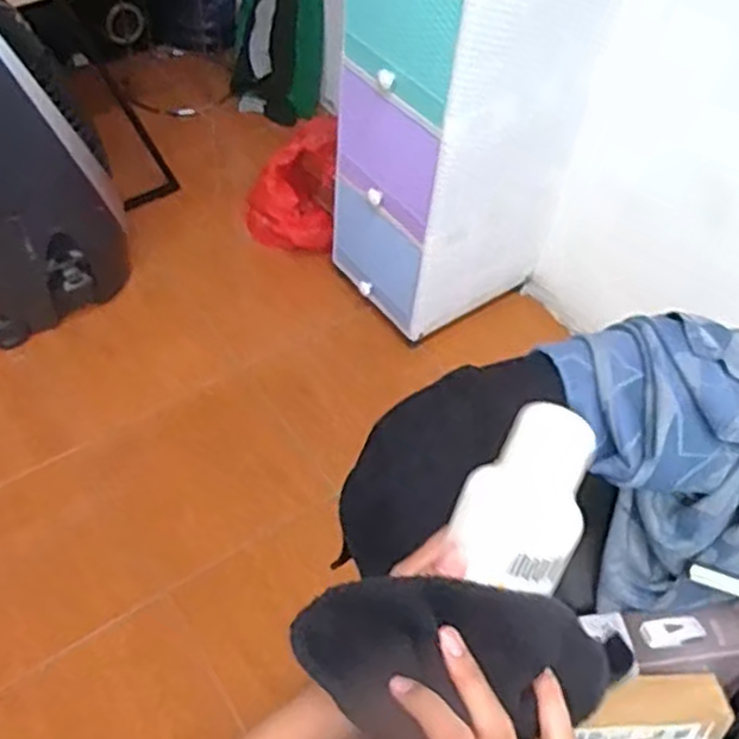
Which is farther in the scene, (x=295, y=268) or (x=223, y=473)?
(x=295, y=268)

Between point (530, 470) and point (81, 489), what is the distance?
1.594 meters

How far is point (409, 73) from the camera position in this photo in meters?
1.462

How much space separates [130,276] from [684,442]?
66.77 inches

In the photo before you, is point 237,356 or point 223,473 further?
point 237,356

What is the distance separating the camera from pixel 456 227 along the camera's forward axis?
1.728m

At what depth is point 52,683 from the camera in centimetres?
143.8

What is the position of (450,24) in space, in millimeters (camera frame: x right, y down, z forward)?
(133, -577, 1307)

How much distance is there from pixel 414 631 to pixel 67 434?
1635 mm

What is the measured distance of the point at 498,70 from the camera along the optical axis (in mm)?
1429

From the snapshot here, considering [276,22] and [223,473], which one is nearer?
[223,473]

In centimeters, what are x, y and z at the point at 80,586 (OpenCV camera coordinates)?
(-61.5, 45.8, 161.7)

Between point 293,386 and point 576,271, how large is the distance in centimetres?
81.7

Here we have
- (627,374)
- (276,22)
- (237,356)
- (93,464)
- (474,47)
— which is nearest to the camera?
(627,374)

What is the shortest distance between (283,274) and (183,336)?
0.334 metres

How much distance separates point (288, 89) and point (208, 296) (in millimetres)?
915

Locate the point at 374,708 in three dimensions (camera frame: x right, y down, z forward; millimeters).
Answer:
(2, 153, 347)

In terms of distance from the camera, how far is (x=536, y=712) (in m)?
0.356

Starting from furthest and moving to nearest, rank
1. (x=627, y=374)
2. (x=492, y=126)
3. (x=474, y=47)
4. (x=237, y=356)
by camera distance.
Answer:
(x=237, y=356), (x=492, y=126), (x=474, y=47), (x=627, y=374)

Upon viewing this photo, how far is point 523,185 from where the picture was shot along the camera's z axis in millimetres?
1755

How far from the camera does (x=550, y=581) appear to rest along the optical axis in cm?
35.6

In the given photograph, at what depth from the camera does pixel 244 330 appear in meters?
2.070

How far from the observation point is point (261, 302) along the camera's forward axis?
2116 mm
